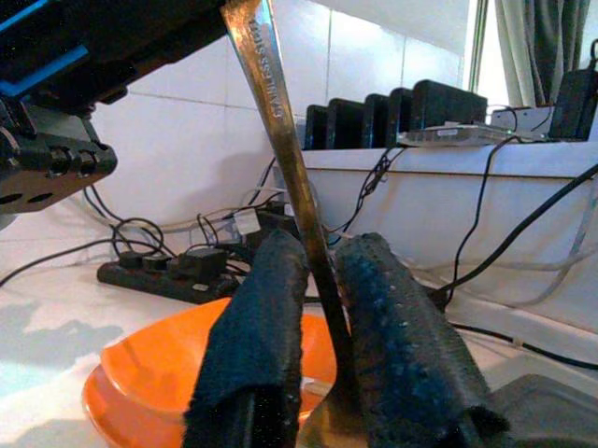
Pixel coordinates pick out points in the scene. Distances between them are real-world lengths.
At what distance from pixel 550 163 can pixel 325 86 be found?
0.63 meters

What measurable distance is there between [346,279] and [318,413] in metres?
0.04

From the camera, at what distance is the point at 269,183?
2.877ft

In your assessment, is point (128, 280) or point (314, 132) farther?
point (314, 132)

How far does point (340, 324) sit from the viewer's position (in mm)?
98

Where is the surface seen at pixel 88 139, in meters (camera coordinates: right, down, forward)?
(-0.081, -0.030, 0.141)

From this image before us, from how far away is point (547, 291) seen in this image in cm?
41.0

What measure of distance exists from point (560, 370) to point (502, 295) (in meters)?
0.10

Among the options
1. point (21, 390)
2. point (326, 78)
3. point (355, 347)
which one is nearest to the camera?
point (355, 347)

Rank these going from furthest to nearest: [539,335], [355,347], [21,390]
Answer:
[539,335], [21,390], [355,347]

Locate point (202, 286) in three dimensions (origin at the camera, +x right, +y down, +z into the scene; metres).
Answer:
(-0.141, 0.097, 0.539)

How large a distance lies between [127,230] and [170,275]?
20.4cm

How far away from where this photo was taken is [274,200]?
0.78 m

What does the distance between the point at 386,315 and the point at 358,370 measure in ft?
0.04

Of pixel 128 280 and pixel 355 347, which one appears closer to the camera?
pixel 355 347

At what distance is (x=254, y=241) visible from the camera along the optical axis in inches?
28.28

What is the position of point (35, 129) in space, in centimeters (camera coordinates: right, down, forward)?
(-8.4, -2.8, 11.7)

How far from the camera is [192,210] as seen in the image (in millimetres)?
796

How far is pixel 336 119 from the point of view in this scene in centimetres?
76.7

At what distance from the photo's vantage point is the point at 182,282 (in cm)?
54.9

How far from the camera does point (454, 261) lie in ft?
1.60

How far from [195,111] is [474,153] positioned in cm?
55.6

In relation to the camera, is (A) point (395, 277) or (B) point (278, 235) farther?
(B) point (278, 235)
